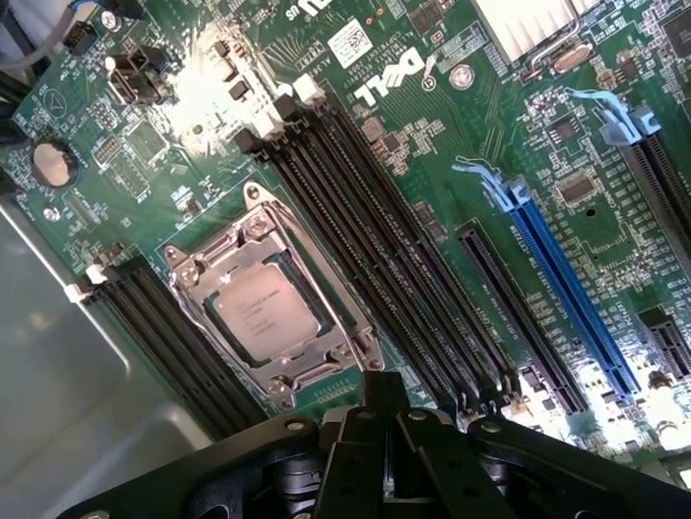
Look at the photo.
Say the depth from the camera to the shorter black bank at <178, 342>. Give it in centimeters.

21.8cm

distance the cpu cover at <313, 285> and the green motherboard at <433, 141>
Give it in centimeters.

7.7cm

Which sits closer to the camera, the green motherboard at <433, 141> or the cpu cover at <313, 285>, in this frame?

The green motherboard

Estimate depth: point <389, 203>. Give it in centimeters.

16.4cm

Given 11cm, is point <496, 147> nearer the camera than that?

No

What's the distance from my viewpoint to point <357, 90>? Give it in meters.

0.156m

